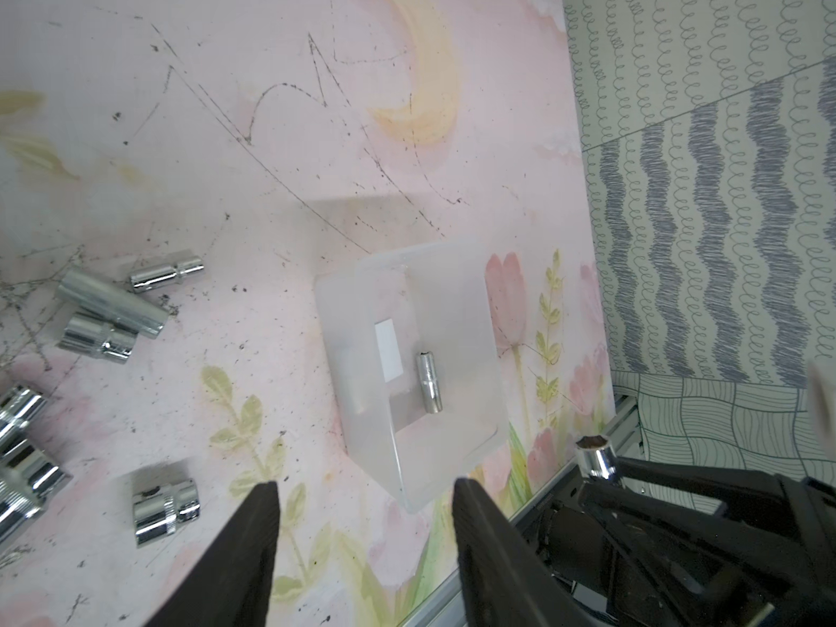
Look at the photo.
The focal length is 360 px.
end effector tip to the loose sockets distance ... 14.1 cm.
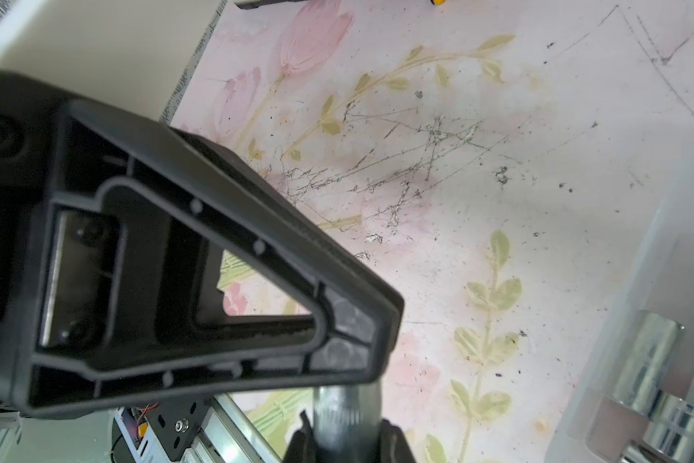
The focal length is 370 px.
end effector tip to the socket at (345, 456) distance ... 1.3 cm.
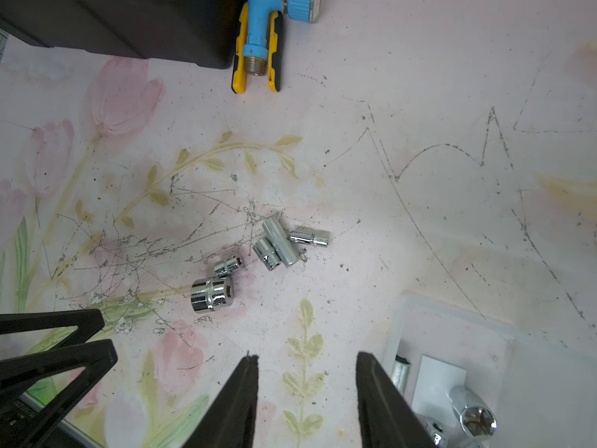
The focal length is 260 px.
end effector tip to the white label at (439, 388) distance ... 18.8 cm.
